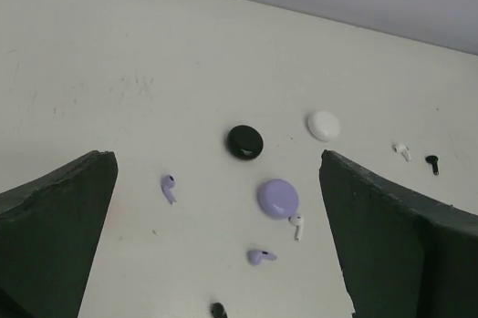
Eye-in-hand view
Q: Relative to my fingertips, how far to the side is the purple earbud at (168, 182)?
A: 2.1 in to the left, more or less.
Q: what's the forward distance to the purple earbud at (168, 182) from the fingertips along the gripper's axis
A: Roughly 4.6 in.
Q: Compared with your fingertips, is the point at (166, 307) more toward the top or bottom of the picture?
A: The point at (166, 307) is nearer the bottom of the picture than the fingertips.
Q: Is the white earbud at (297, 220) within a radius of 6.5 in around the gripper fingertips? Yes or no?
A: no
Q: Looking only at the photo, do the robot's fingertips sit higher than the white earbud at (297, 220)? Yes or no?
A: Yes.
